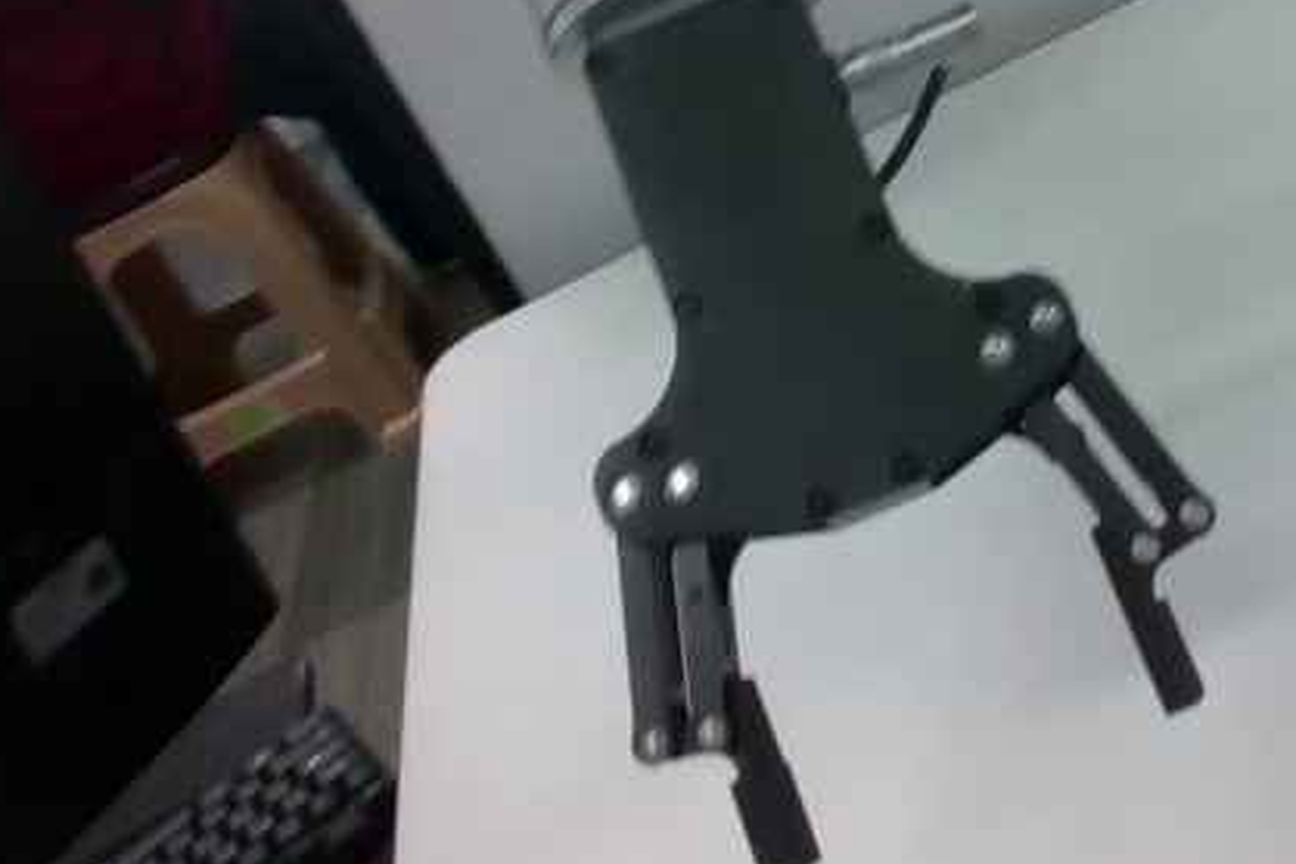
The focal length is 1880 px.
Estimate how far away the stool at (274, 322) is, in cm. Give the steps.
Real span: about 33.8 cm
Edge pixels: (181, 160), (327, 413)
Apparent span = sqrt((327 - 181)^2 + (413 - 160)^2) = 292 px
Depth = focal length * real span / apparent span = 1880 * 33.8 / 292 = 217.6 cm
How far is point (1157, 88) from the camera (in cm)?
71.4
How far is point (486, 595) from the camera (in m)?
0.611
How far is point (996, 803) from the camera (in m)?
0.444
